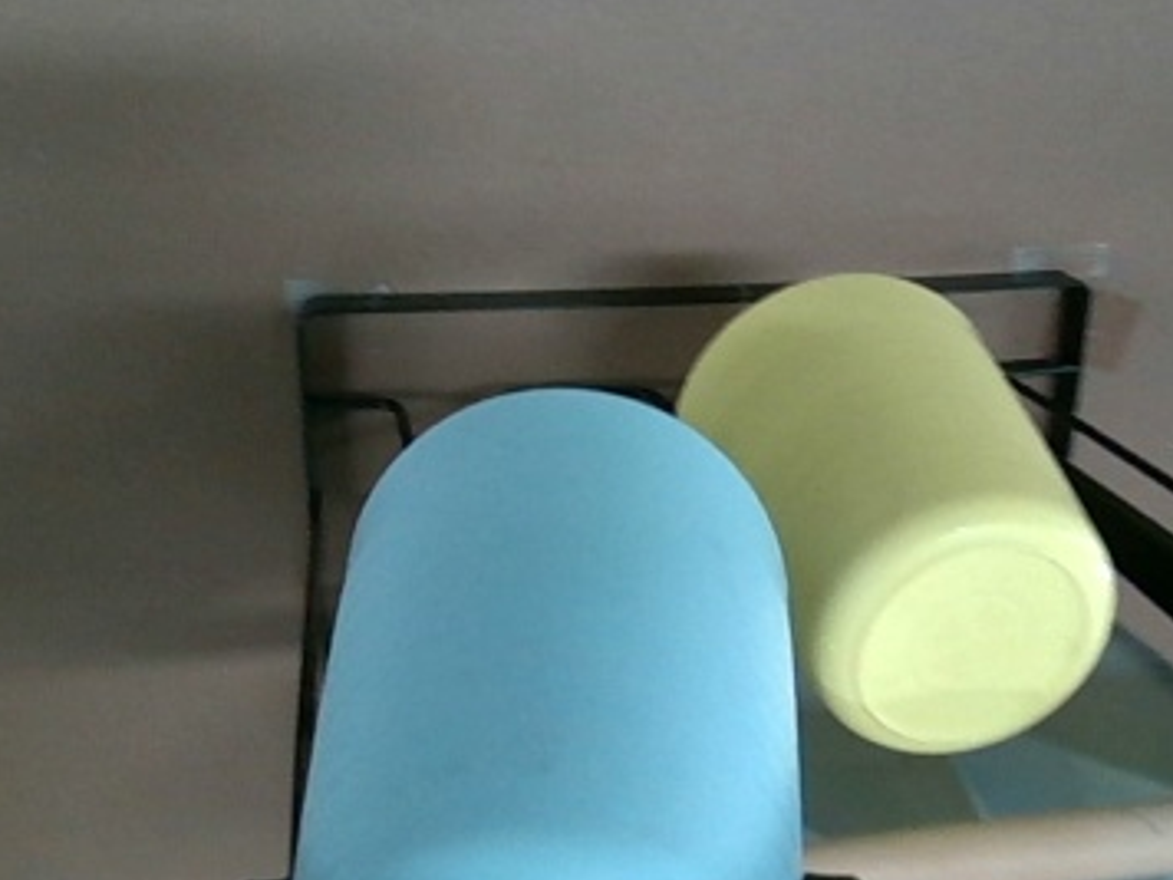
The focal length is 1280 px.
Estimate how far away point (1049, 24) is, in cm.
35.7
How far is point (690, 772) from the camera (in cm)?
13.1
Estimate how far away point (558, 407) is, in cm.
18.3
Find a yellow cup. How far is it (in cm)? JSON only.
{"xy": [947, 568], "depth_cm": 22.8}
